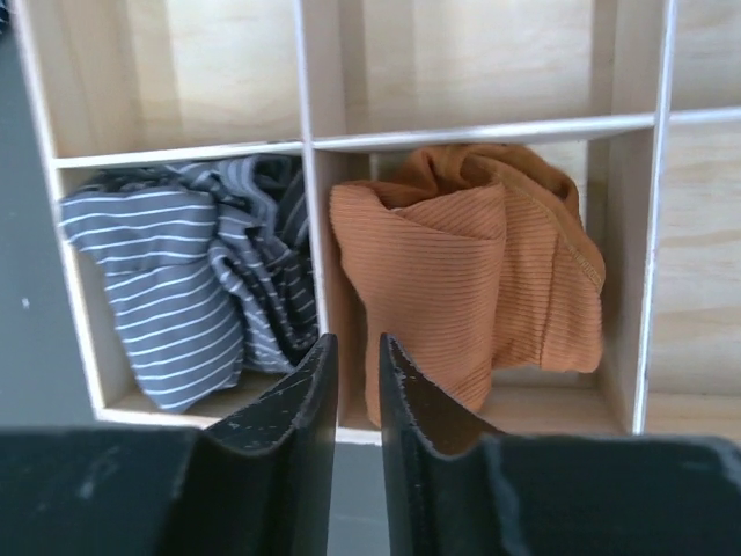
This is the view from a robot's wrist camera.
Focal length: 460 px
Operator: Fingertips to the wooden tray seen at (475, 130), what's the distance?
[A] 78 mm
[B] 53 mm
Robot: [A] 78 mm
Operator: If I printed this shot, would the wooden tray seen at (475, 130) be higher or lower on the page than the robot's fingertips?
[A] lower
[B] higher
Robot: [B] higher
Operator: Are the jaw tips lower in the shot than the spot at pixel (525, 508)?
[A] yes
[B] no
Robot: [B] no
